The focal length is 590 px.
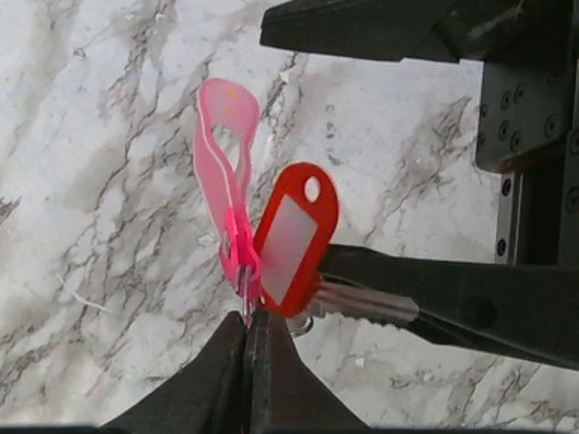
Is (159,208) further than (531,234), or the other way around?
(159,208)

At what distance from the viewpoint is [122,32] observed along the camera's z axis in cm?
39.0

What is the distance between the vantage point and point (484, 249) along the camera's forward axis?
0.402m

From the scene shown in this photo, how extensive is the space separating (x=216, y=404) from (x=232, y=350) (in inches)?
1.04

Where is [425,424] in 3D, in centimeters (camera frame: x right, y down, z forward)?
(8.7, 13.2, 37.1)

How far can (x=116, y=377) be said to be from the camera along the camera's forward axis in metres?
0.345

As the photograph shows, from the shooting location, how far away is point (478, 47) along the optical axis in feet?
0.641

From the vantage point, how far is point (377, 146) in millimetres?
404

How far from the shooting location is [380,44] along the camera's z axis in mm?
193

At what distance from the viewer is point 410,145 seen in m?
0.408

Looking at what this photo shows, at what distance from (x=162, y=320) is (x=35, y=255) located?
0.085m

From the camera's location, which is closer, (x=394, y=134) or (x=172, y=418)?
(x=172, y=418)

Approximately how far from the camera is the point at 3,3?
0.381 meters

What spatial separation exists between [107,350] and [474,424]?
23.6cm

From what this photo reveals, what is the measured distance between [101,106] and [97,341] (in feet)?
0.484

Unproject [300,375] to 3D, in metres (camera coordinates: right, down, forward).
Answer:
(0.002, 0.027, 0.097)

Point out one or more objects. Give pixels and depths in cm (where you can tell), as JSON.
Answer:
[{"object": "silver blade", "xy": [368, 303]}, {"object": "red tag", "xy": [296, 235], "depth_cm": 15.7}]

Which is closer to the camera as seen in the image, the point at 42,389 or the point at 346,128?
the point at 42,389
